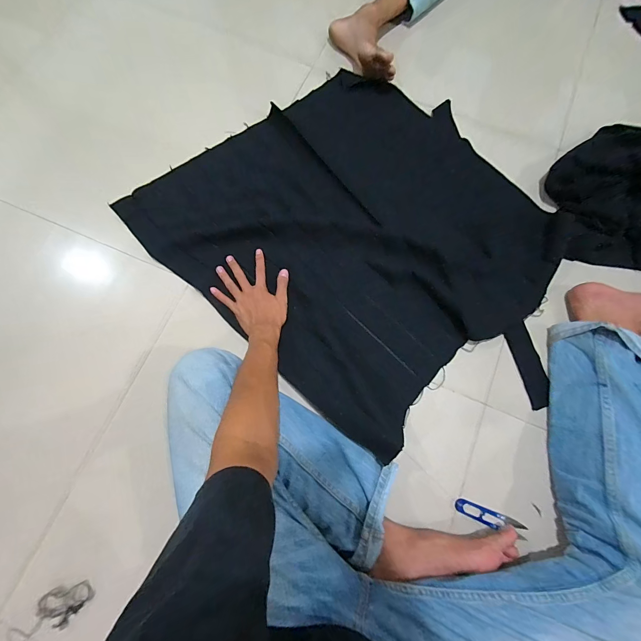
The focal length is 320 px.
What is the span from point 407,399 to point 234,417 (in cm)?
33.1

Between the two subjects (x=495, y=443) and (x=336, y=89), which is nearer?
(x=495, y=443)

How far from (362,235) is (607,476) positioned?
1.789 feet

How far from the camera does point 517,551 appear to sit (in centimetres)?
49.2

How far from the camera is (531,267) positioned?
622 mm

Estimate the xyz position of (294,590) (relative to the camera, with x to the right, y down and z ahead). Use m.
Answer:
(-0.031, 0.324, 0.382)

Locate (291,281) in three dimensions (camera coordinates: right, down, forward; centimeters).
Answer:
(-5.6, -7.5, 61.7)

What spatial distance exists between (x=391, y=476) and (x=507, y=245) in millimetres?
490

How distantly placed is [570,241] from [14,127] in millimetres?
1212

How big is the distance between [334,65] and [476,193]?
462 millimetres

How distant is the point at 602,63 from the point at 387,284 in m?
0.853

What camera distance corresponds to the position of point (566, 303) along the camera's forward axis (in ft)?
2.010

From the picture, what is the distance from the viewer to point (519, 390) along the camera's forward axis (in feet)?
1.882

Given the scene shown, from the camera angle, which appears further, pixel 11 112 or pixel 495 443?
pixel 11 112

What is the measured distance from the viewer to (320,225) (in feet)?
2.116

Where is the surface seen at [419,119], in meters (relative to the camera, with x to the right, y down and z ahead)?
(0.226, -0.458, 0.727)

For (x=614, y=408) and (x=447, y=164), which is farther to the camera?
(x=447, y=164)

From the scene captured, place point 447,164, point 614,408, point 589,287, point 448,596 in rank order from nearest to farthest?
point 448,596, point 614,408, point 589,287, point 447,164

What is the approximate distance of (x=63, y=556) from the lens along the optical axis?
52.7cm

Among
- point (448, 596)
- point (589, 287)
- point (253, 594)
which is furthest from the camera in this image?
point (589, 287)

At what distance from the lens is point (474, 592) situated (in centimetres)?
41.7

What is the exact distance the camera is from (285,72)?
77.4 centimetres

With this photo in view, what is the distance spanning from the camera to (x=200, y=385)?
1.496ft
